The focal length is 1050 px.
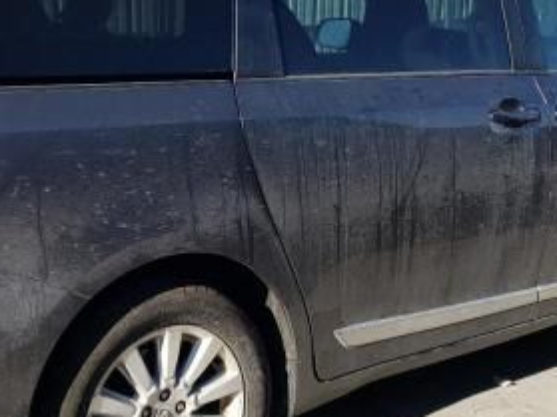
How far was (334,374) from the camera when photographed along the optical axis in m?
3.50

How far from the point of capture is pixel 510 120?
3840mm

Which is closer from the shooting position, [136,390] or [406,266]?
[136,390]

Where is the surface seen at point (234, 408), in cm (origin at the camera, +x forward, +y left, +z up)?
(325, 14, -62)

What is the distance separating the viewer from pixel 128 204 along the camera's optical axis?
2856 mm

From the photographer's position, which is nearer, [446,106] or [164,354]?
[164,354]

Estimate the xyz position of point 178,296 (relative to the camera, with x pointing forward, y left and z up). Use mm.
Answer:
(3024, 290, -254)

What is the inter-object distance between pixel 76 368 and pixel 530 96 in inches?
80.2

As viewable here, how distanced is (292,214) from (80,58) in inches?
32.3

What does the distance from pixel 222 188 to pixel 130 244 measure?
35cm

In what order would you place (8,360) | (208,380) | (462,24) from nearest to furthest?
(8,360) → (208,380) → (462,24)

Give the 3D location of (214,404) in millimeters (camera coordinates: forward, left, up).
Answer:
(3257, 200, -606)

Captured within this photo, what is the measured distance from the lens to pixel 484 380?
15.1ft

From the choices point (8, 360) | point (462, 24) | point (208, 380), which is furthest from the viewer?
point (462, 24)

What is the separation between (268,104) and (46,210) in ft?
2.69

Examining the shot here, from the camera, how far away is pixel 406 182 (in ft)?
11.6

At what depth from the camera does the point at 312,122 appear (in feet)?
10.8

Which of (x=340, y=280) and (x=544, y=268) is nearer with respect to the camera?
(x=340, y=280)

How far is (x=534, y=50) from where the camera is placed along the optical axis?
4054 mm

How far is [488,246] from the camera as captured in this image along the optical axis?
12.6ft

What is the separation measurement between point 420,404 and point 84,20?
7.34 feet

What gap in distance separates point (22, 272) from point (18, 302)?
0.08m

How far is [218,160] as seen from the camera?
3055 mm
